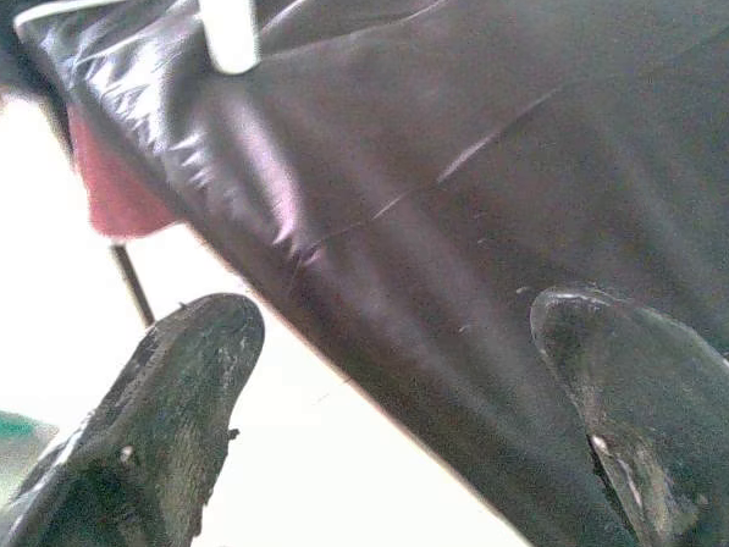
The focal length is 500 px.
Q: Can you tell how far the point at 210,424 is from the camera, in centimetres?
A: approx. 7.8 cm
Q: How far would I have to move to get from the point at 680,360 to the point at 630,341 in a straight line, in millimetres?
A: approx. 7 mm
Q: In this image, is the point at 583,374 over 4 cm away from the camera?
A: yes
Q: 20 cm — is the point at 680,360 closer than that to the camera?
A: yes
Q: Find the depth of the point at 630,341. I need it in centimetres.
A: approx. 7.3 cm
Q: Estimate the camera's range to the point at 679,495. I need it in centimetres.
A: approx. 6.3 cm
